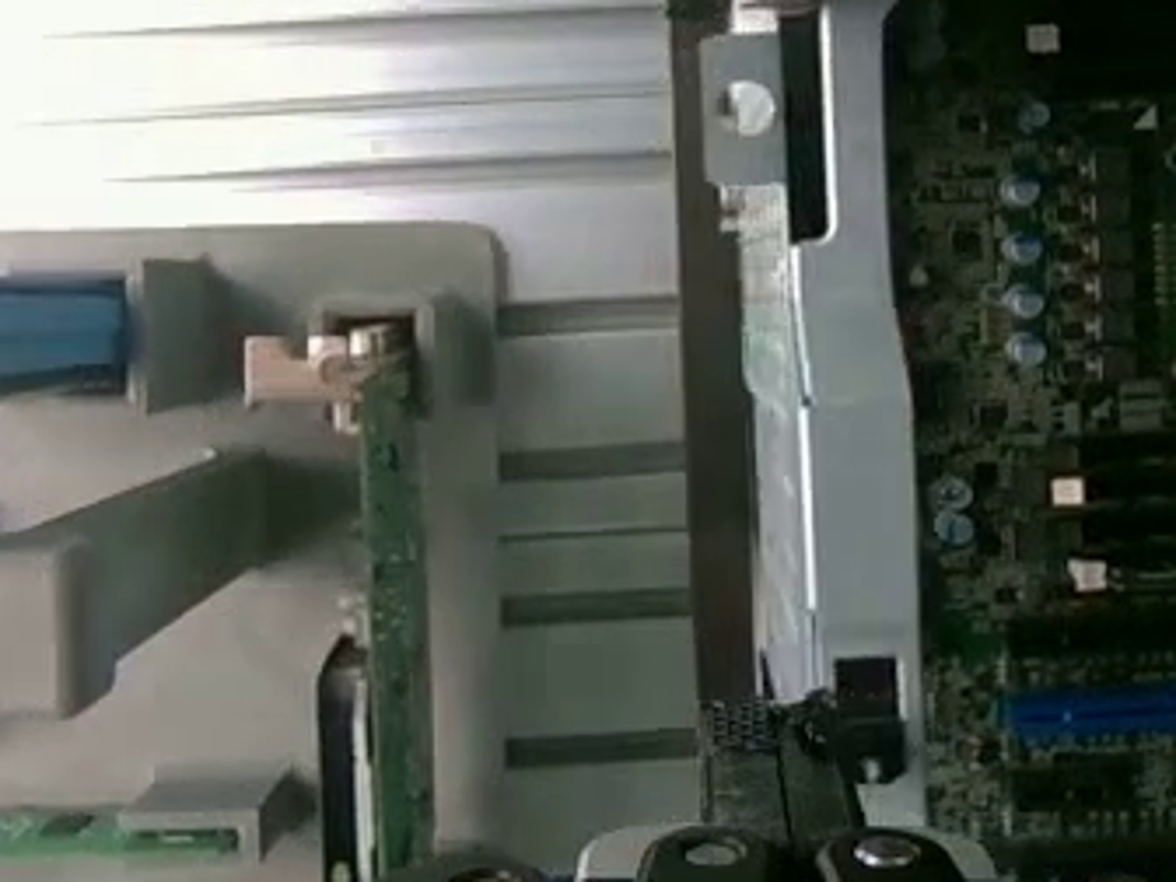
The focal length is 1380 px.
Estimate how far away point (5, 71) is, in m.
0.37
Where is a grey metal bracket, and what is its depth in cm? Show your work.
Pixel: (740, 64)
Endpoints: (740, 37), (746, 187)
Size in the image = sqrt((746 - 740)^2 + (187 - 37)^2) = 150 px
True size ≈ 2.4 cm
Depth = focal length * true size / size in the image = 1380 * 2.4 / 150 = 22.1 cm
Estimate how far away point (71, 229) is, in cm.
37.0
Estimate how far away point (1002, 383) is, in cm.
36.1
